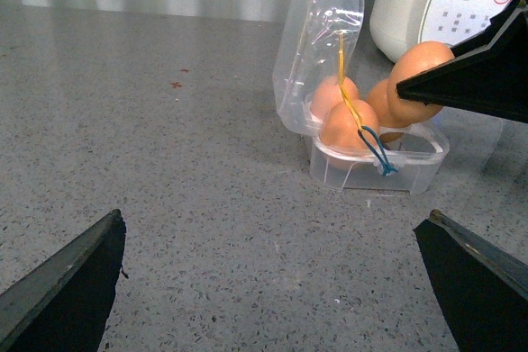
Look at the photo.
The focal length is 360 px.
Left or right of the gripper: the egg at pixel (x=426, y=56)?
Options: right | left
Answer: right
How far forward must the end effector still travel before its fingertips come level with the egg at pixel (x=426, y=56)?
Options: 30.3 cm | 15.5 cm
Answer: 15.5 cm
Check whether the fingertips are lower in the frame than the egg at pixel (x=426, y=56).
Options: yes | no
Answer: yes
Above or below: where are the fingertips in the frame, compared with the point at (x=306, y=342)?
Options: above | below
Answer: above
